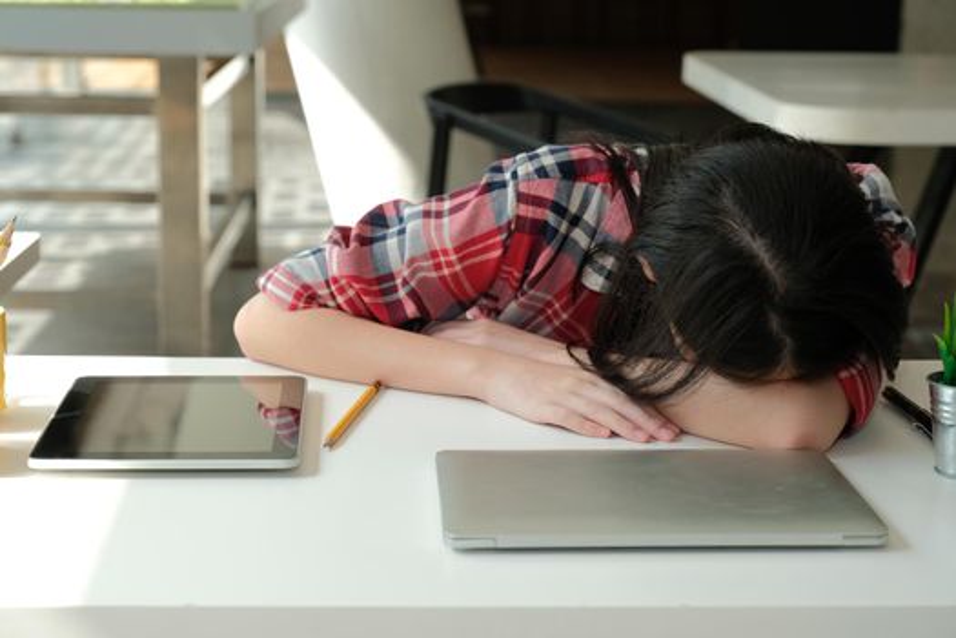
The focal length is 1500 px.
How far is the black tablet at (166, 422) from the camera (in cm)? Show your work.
Edges: (48, 422), (302, 422)
Real span across the view ≈ 18.3 cm
Span in the image = 302 − 48 = 254 px
Distance from the camera = focal length × real span ÷ span in the image = 1500 × 18.3 ÷ 254 = 108.1 cm
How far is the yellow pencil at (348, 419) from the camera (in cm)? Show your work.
Edges: (378, 382), (325, 447)
Real span across the view ≈ 6.4 cm
Span in the image = √((378 − 325)² + (447 − 382)²) = 84 px
Distance from the camera = focal length × real span ÷ span in the image = 1500 × 6.4 ÷ 84 = 114.3 cm
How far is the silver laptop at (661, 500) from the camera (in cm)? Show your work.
Edges: (437, 497), (866, 500)
Real span across the view ≈ 27.5 cm
Span in the image = √((866 − 437)² + (500 − 497)²) = 429 px
Distance from the camera = focal length × real span ÷ span in the image = 1500 × 27.5 ÷ 429 = 96.2 cm
